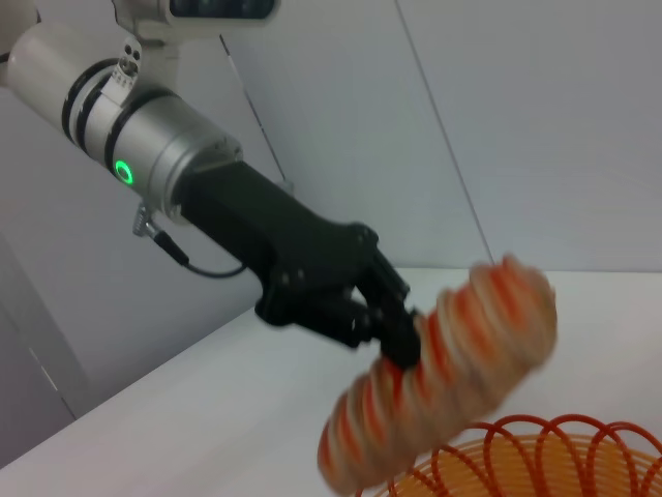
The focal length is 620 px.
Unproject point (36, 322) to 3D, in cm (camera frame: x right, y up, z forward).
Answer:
(-43.4, -10.5, 91.3)

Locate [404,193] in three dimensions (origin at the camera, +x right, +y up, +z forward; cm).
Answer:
(8.5, 7.2, 78.8)

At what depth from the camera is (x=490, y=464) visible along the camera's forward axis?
0.36 m

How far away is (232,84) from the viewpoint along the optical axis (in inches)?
39.78

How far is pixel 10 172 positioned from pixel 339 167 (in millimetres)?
447

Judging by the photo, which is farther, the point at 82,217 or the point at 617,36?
the point at 82,217

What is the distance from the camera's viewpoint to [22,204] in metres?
0.87

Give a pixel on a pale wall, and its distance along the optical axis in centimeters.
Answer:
(517, 104), 57.8 centimeters

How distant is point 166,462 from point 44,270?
0.40 meters

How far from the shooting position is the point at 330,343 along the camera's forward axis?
0.72m

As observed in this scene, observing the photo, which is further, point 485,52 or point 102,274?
point 102,274

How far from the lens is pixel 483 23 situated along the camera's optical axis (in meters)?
0.57

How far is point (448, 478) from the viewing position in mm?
373

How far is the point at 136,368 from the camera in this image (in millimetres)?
951

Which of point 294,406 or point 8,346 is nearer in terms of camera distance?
point 294,406

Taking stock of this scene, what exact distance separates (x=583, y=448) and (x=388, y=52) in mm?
481

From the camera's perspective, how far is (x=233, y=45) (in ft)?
3.22

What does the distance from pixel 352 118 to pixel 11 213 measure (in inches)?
18.91
